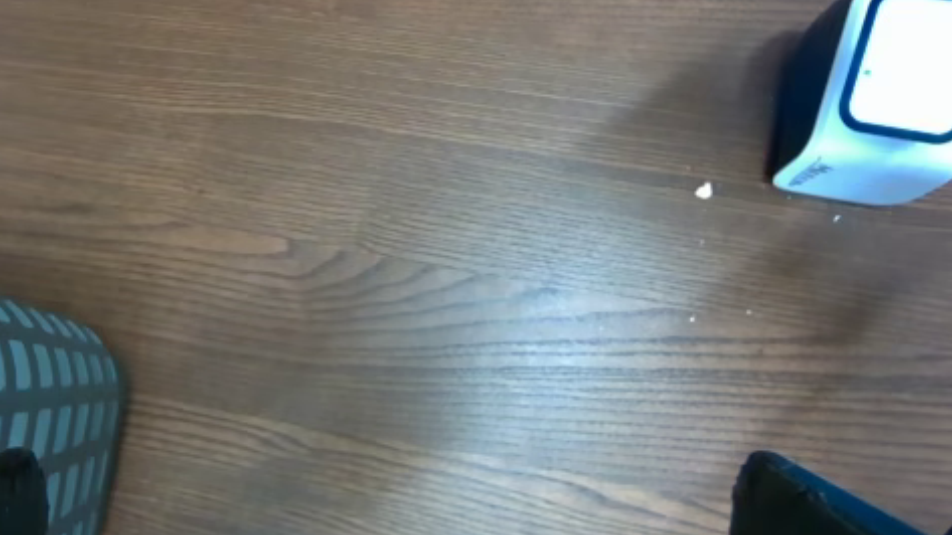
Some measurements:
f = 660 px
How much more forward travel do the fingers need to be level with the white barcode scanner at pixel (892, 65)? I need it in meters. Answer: 0.319
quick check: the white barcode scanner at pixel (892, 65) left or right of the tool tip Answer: right
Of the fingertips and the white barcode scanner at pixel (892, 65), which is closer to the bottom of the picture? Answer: the fingertips
